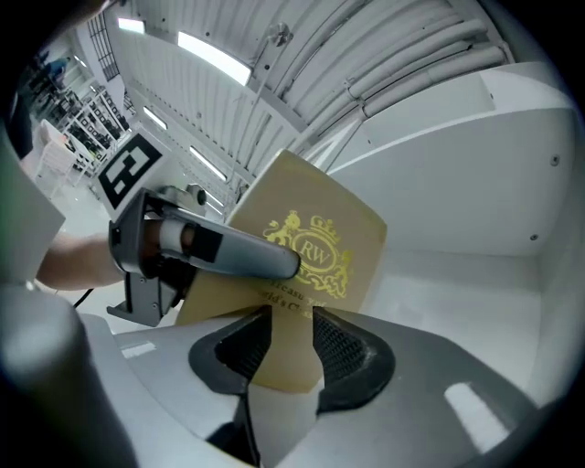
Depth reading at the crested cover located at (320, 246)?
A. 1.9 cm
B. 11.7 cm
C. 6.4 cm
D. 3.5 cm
B
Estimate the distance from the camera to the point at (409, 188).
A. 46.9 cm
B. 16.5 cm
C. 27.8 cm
B
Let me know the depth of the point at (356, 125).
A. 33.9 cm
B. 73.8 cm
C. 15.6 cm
A
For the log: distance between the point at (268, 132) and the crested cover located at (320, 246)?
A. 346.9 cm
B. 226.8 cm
B
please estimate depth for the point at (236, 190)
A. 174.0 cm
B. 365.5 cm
B
